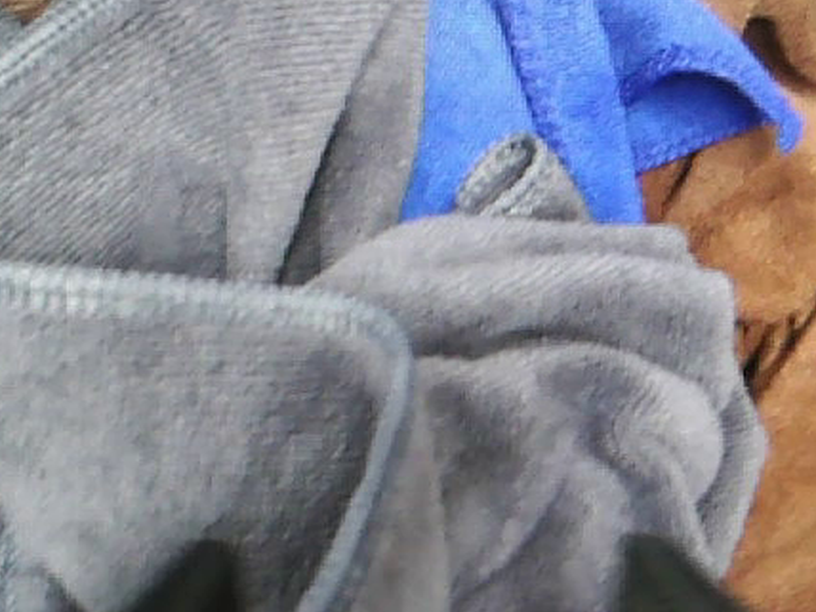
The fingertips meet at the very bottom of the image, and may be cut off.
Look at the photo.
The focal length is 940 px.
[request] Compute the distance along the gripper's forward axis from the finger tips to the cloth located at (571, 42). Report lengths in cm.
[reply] 10.8
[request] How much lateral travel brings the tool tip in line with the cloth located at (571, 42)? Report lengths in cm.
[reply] right 3.2
